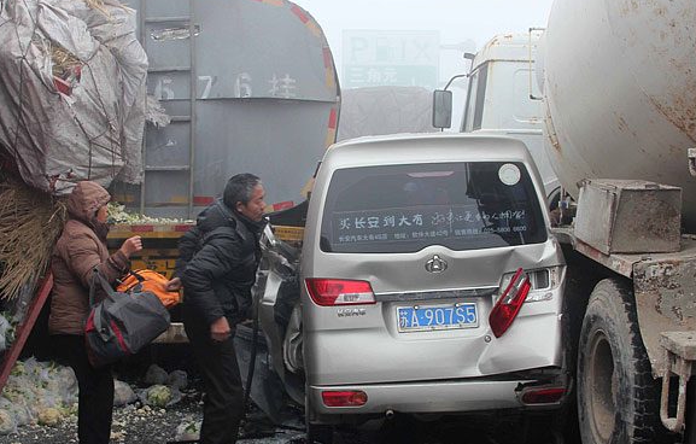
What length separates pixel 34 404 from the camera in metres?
6.71

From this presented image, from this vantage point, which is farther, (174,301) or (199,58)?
(199,58)

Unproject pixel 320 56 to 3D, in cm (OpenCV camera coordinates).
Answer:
(-24, -143, 874)

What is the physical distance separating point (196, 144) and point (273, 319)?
96.0 inches

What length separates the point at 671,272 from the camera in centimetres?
433

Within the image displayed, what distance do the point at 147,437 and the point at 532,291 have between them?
2642mm

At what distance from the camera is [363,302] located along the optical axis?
532 cm

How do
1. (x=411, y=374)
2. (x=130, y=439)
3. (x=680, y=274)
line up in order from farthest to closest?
(x=130, y=439), (x=411, y=374), (x=680, y=274)

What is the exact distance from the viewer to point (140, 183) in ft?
26.5

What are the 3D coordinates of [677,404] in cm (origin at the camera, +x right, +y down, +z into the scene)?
(140, 78, 429)

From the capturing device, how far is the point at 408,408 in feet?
17.4

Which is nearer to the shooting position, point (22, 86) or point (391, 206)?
point (391, 206)

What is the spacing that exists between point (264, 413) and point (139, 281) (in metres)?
1.26

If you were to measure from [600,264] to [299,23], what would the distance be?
4.08 metres

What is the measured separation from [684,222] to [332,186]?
76.2 inches

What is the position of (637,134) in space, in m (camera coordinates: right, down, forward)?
(1.55, -0.47, 5.43)

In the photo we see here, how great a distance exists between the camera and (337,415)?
211 inches

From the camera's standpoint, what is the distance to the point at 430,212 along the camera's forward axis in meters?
5.52

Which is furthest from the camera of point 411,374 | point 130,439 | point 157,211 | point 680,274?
point 157,211

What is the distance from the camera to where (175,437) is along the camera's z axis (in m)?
6.28

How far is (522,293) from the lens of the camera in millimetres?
5350

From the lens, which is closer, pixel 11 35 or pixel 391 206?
pixel 391 206

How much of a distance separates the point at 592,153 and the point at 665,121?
4.53ft
